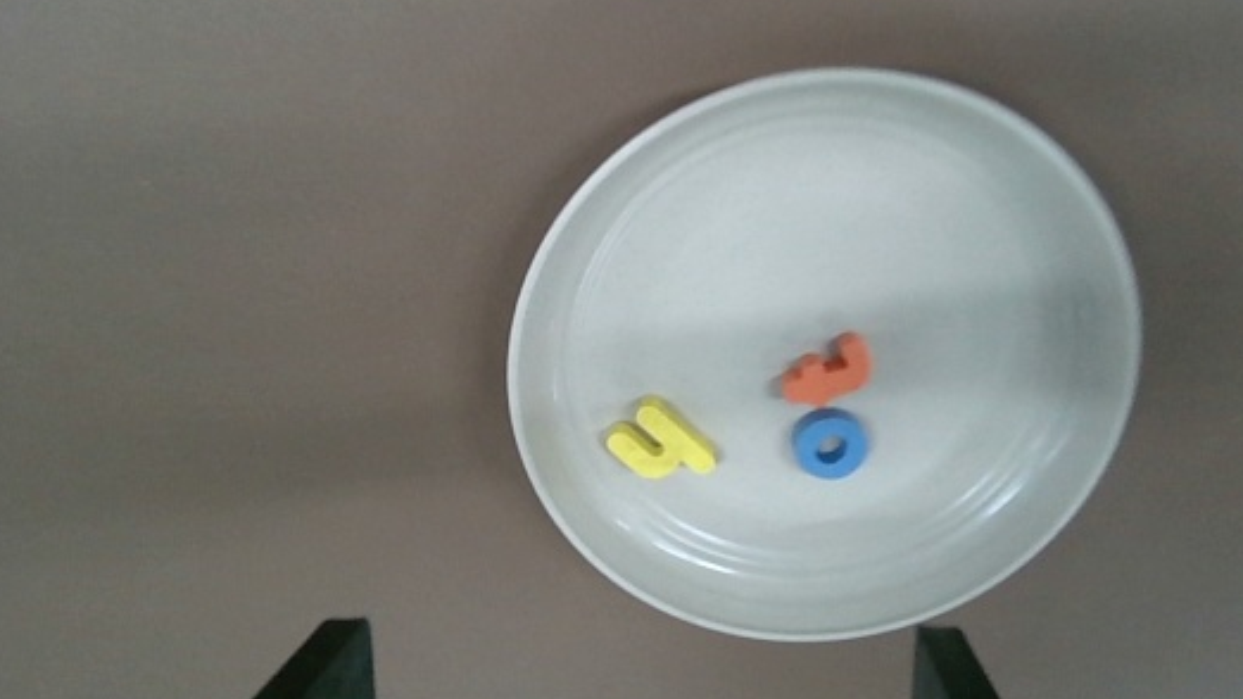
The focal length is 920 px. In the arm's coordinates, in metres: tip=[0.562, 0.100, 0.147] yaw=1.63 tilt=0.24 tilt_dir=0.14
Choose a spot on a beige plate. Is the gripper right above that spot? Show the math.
Beige plate: pixel (992, 212)
Going straight down, the gripper lands at: (663, 334)
Offset right in the picture ≈ 0.104 m
Offset up in the picture ≈ 0.040 m
Picture right, in the arm's axes = (cos(yaw), sin(yaw)) = (cos(1.63), sin(1.63)) = (-0.059, 0.998)
Picture up, in the arm's axes = (-sin(yaw), cos(yaw)) = (-0.998, -0.059)
Move = offset right × picture right + offset up × picture up = 0.104 × (-0.059, 0.998) + 0.040 × (-0.998, -0.059) = (-0.046, 0.101) m
Goal = tip + move = (0.562, 0.100) + (-0.046, 0.101) = (0.516, 0.201) m
Length of the move = √((-0.046)² + 0.101²) = 0.111 m
Lined up (within 0.02 m)? 0.111 ≥ 0.02, so no
